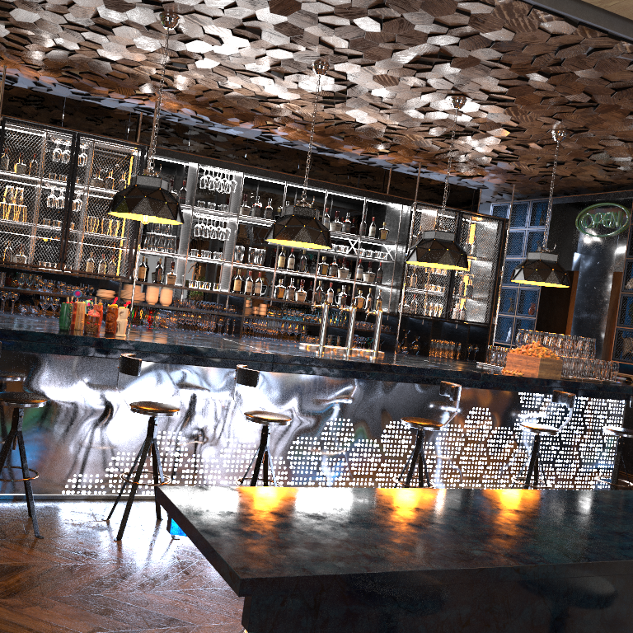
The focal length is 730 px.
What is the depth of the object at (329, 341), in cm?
935.2
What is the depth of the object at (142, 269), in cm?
840.1
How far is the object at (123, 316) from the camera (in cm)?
535.1
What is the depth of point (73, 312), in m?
5.288
